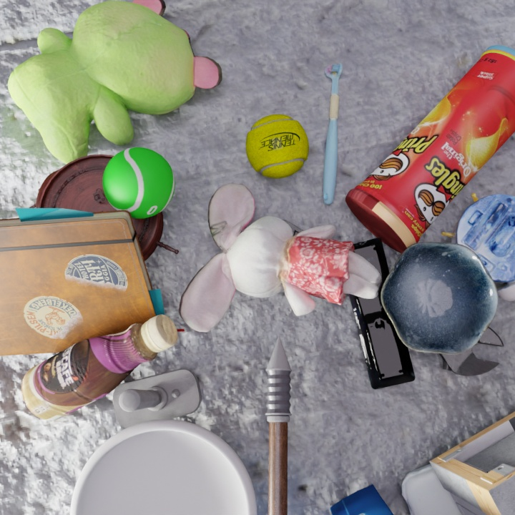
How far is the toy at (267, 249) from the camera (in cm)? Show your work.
Endpoints: (188, 284), (380, 283)
Real size ≈ 18.9 cm
Size in pixels = √((380 - 188)² + (284 - 283)²) = 192 px
Focal length ≈ 660 px
Distance from the camera = focal length × real size / size in pixels = 660 × 18.9 / 192 = 65.0 cm
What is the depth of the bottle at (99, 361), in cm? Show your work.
Endpoints: (25, 403), (176, 327)
Real size ≈ 16.5 cm
Size in pixels = √((176 - 25)² + (403 - 327)²) = 169 px
Distance from the camera = focal length × real size / size in pixels = 660 × 16.5 / 169 = 64.4 cm
